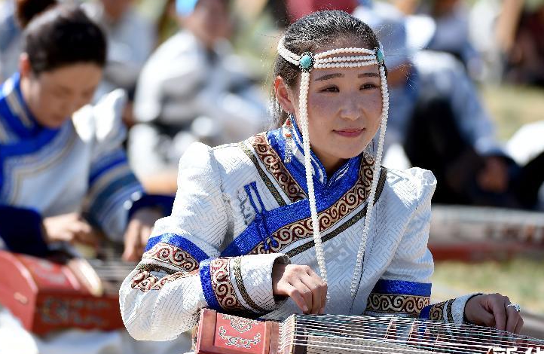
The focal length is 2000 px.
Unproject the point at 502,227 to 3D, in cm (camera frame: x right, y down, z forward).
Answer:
(133, 29, 1153)

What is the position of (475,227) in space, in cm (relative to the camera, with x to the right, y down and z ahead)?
(117, 29, 1150)

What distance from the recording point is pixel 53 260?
6943mm

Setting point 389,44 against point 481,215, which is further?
point 481,215

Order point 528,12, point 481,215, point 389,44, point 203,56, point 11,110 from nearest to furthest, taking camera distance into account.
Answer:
point 389,44
point 11,110
point 481,215
point 203,56
point 528,12

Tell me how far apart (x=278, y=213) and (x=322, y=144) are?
0.20 m

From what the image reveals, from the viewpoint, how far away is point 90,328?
682 cm

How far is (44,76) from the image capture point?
7.16 metres

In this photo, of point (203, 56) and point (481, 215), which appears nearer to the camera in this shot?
point (481, 215)

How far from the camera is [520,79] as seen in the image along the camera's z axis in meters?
25.7

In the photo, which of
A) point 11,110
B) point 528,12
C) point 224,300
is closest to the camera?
point 224,300

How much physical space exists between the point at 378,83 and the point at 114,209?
107 inches

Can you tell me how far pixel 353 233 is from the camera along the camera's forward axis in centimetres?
500

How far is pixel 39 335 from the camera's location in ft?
21.9

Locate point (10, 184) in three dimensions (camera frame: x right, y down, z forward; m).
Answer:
(-0.94, 0.03, 7.15)

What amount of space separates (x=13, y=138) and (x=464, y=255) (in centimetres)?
465

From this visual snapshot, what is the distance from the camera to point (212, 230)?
4804 mm

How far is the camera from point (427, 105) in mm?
12230

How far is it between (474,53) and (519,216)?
1340 centimetres

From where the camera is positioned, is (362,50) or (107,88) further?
(107,88)

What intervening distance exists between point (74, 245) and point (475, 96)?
595 centimetres

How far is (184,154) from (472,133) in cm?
763

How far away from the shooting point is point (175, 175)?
1163cm
